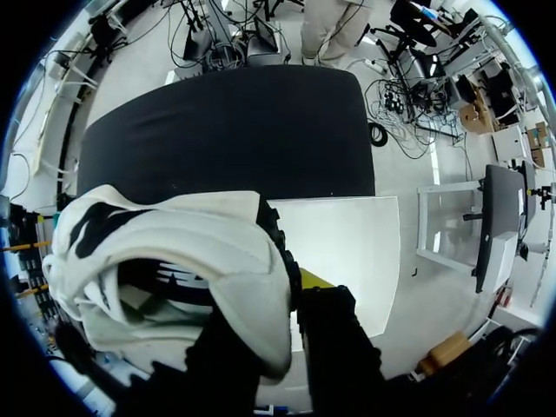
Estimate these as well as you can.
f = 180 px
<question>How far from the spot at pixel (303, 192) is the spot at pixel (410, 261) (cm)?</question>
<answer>About 139.1 cm.</answer>
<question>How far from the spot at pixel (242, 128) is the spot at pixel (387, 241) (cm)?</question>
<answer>About 40.6 cm.</answer>
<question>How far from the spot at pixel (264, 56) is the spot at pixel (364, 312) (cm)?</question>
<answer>About 131.0 cm.</answer>
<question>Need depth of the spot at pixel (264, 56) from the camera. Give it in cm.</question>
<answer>About 87.4 cm.</answer>
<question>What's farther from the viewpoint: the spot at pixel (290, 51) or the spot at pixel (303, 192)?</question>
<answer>The spot at pixel (290, 51).</answer>
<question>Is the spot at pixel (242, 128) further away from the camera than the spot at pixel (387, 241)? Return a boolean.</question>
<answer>True</answer>
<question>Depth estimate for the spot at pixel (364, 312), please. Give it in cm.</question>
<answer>About 28.2 cm.</answer>
